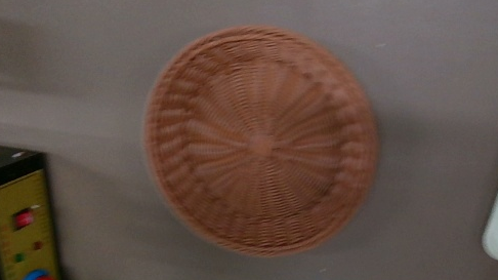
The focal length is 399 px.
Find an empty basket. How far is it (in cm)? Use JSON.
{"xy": [261, 141], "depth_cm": 53.7}
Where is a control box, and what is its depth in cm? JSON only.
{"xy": [23, 249], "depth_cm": 57.8}
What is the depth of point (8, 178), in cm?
53.9
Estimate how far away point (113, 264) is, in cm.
66.1
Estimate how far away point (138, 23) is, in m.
0.52
